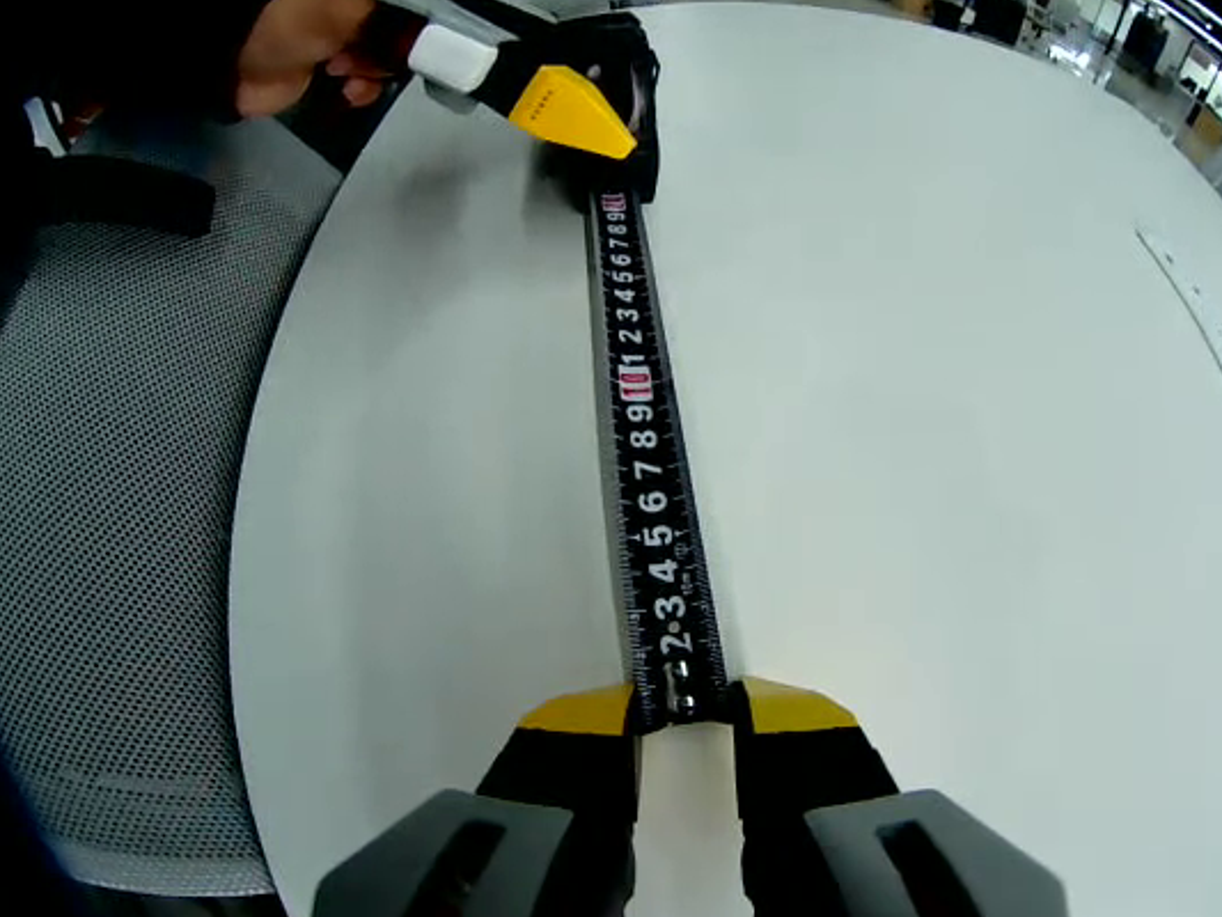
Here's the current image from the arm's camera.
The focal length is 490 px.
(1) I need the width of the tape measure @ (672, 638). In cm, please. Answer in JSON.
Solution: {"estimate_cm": 2}
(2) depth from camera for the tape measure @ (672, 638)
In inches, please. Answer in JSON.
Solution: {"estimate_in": 5}
